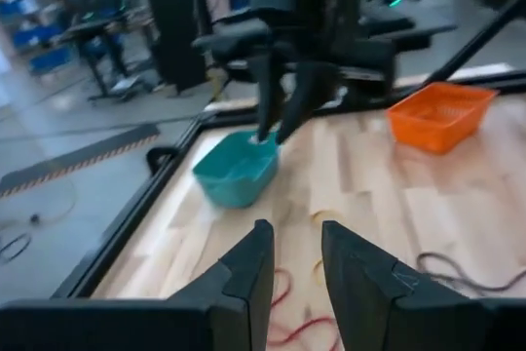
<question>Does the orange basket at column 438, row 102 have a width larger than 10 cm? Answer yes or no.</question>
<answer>yes</answer>
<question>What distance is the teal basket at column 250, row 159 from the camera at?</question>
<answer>That's 59.7 cm.</answer>
